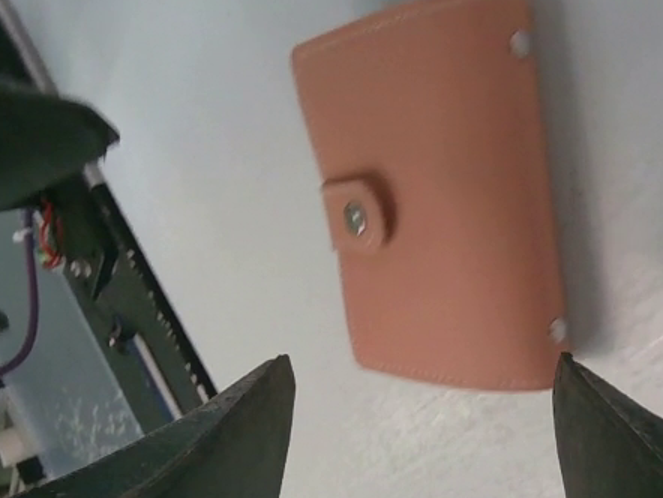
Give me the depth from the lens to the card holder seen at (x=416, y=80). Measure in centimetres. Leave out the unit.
16.5
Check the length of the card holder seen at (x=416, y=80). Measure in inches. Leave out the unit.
4.0
